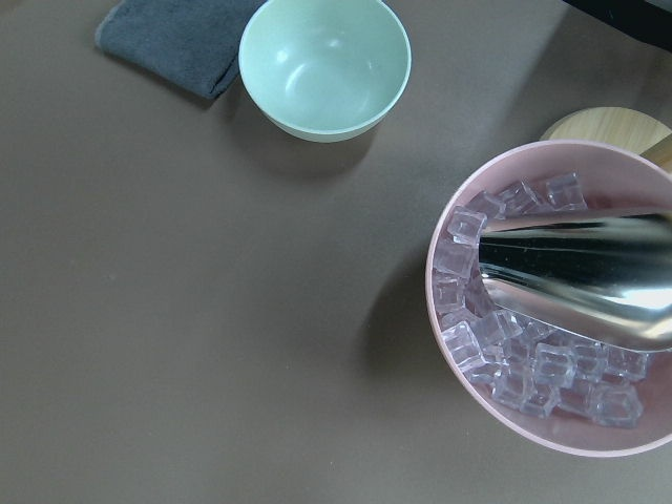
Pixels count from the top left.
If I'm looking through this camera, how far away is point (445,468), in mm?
364 millimetres.
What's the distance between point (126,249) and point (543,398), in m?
0.334 metres.
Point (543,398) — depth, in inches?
12.9 inches.
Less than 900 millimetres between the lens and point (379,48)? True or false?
True.
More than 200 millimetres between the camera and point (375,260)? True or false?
True.
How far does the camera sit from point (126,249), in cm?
39.7 centimetres.
